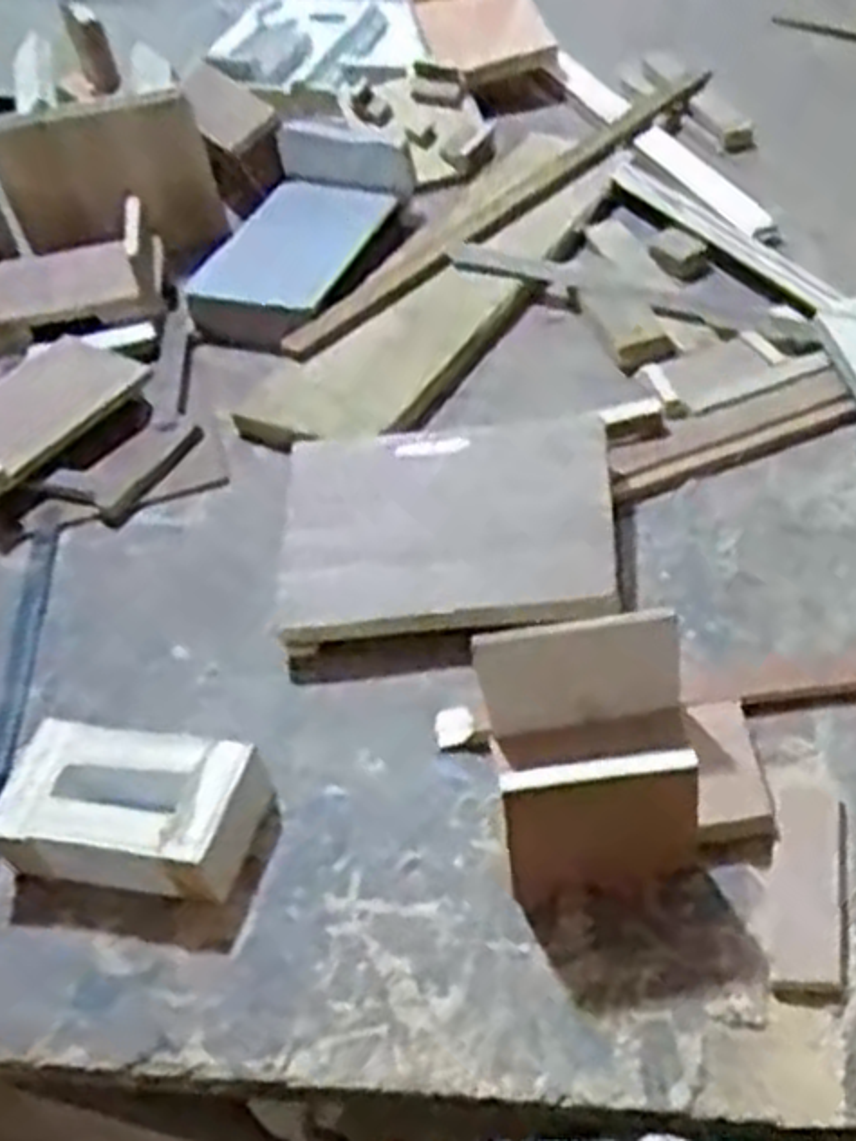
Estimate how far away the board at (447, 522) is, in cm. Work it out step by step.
Opposite edges: (280, 552), (615, 519)
True size ≈ 18.3 cm
Size in the image = √((615 - 280)² + (552 - 519)²) = 337 px
Focal length ≈ 1270 px
Depth = focal length × true size / size in the image = 1270 × 18.3 / 337 = 69.0 cm
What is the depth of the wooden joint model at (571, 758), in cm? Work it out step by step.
Opposite edges: (577, 621), (618, 894)
True size ≈ 12.6 cm
Size in the image = √((618 - 577)² + (894 - 621)²) = 276 px
Depth = focal length × true size / size in the image = 1270 × 12.6 / 276 = 58.0 cm
